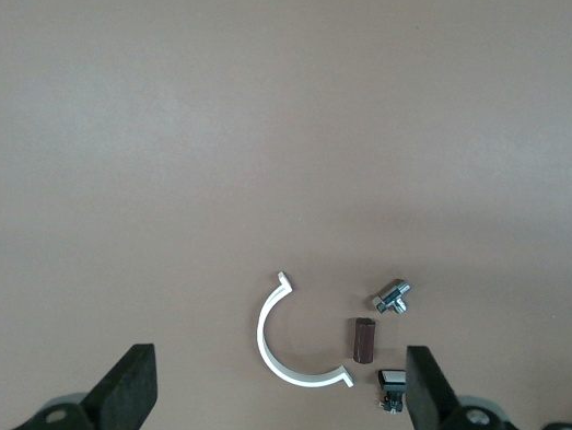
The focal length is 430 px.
I want to know how far the black switch @ (389, 385) is from the camera.
[A] 118.6 centimeters [B] 62.4 centimeters [C] 32.8 centimeters
Answer:
B
What's the depth to the spot at (326, 12)?
[A] 58.5 centimeters [B] 33.4 centimeters
Answer:
A
Distance from the black switch @ (389, 385) to the spot at (76, 271)?
[A] 48.8 centimeters [B] 6.7 centimeters [C] 13.0 centimeters [D] 25.2 centimeters
Answer:
A
Is the spot at (508, 429) in front of the spot at (98, 221), as seen from the camera?
[A] Yes [B] No
Answer:
A
Find the distance between the spot at (276, 386) and the spot at (508, 429).
[A] 15.2 centimeters [B] 58.7 centimeters [C] 29.9 centimeters [D] 7.7 centimeters
Answer:
B
Can you tell how far the spot at (276, 386) is from the camera?
[A] 64.8 centimeters [B] 133.2 centimeters
Answer:
A
